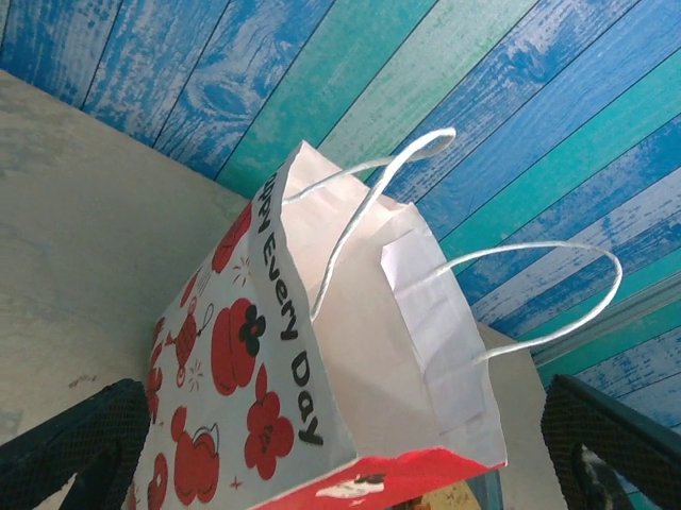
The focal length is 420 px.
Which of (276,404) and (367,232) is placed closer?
(276,404)

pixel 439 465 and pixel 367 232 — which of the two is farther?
pixel 367 232

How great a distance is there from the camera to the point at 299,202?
312 mm

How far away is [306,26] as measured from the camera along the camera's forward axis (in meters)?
0.49

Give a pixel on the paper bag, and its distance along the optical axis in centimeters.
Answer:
(255,361), 22.1 centimeters

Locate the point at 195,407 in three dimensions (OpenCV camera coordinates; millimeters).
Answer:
(-92, 95, 259)

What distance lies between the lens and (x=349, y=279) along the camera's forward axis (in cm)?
37.2

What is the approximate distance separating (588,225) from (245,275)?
699mm

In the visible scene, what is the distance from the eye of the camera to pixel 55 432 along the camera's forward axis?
6.8 cm

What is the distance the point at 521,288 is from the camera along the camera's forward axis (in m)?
0.85

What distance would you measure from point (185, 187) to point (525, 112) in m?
0.48

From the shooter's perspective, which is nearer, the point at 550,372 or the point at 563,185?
the point at 563,185

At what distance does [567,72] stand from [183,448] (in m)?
0.61

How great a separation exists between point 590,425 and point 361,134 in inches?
21.89

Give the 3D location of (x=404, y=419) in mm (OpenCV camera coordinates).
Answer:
(46, 121, 306)

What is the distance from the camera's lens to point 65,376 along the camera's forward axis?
1.130 ft

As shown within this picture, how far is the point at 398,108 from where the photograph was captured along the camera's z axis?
57.1 centimetres

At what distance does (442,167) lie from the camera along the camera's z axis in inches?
25.17
